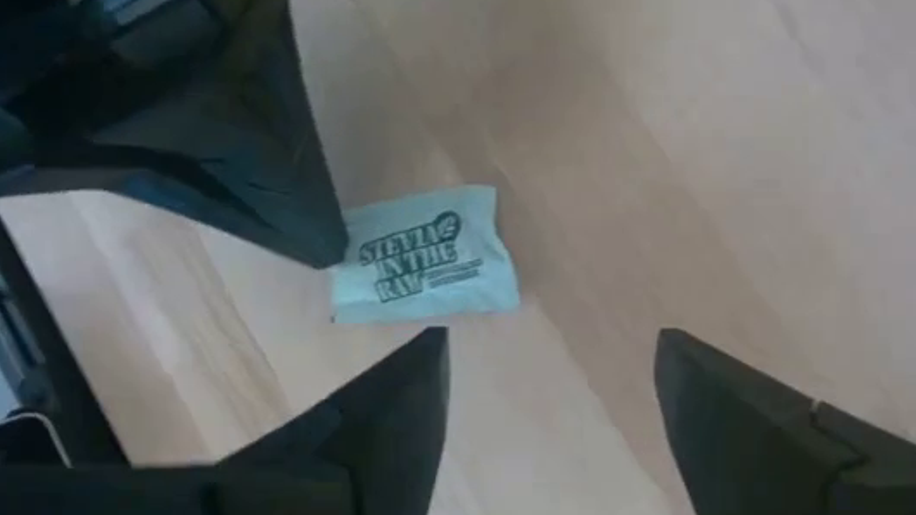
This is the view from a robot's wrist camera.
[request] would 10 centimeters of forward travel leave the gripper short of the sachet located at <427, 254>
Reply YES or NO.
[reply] NO
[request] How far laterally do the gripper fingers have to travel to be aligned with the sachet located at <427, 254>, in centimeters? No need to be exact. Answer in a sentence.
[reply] Measured left/right from the fingertips, the sachet located at <427, 254> sits 3 centimeters to the left.
